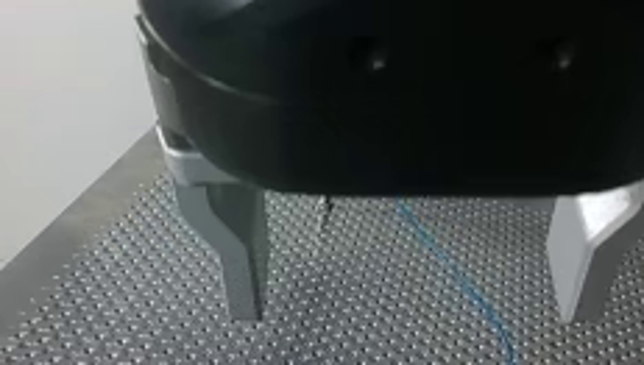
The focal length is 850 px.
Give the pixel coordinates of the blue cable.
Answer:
(486, 310)

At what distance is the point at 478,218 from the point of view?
97.7cm

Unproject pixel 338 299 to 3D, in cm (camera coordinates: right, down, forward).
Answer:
(1.6, 11.2, 80.2)

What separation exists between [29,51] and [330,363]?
1.191m

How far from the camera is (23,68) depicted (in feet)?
5.564

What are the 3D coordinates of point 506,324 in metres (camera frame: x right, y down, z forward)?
(0.175, 0.135, 0.794)

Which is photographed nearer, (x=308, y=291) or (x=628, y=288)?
(x=308, y=291)

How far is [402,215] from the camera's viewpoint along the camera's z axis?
964 mm

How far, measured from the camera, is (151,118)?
168.4 centimetres

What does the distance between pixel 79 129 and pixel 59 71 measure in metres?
0.121

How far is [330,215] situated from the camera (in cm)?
94.7

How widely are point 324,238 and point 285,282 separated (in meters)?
0.100

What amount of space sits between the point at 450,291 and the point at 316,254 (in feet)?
0.465

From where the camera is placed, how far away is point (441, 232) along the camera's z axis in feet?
3.085

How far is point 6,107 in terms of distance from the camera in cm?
174.7

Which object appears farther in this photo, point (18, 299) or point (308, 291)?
point (308, 291)

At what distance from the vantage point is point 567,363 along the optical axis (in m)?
0.749

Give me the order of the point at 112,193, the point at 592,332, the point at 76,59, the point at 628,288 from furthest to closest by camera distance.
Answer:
1. the point at 76,59
2. the point at 112,193
3. the point at 628,288
4. the point at 592,332
